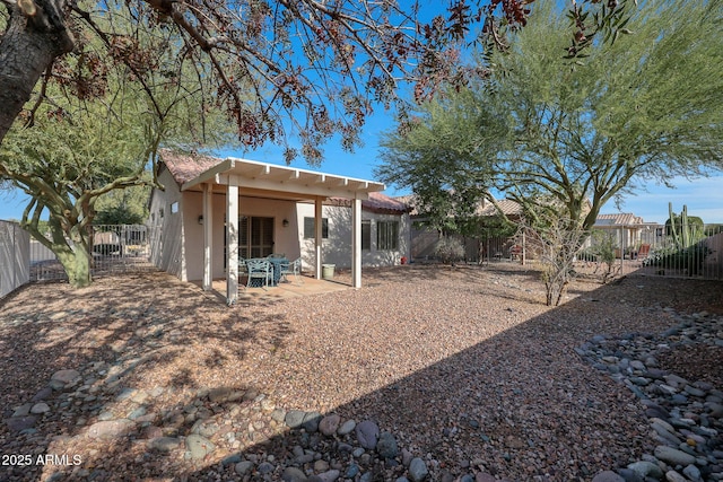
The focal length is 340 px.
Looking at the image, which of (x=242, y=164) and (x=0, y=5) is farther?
(x=242, y=164)

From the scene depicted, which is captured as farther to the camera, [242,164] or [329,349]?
[242,164]

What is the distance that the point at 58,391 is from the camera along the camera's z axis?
3.95m

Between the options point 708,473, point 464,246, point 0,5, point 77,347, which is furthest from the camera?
point 464,246

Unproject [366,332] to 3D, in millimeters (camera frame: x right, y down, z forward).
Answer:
(86, 1554, 5805)

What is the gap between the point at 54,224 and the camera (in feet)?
32.9

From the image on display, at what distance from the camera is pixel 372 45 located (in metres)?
3.39

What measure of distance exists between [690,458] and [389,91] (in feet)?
13.7

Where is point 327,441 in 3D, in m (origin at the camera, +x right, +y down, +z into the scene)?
(-0.32, 1.86, 3.16)

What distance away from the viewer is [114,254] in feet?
73.7

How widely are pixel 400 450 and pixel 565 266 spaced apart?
251 inches

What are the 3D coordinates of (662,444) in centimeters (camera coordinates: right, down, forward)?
(258, 174, 293)

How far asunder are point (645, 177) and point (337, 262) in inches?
448

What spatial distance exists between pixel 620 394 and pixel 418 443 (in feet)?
8.08

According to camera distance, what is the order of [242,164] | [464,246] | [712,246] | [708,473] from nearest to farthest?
1. [708,473]
2. [242,164]
3. [712,246]
4. [464,246]

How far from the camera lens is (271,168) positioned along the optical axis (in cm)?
775

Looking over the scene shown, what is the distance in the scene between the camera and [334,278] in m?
12.3

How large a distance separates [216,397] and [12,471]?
1.58m

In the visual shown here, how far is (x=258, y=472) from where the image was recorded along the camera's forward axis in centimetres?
279

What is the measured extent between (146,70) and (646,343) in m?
7.99

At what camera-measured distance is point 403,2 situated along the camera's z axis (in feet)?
10.6

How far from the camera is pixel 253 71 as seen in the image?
4930 mm

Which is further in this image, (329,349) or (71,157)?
(71,157)
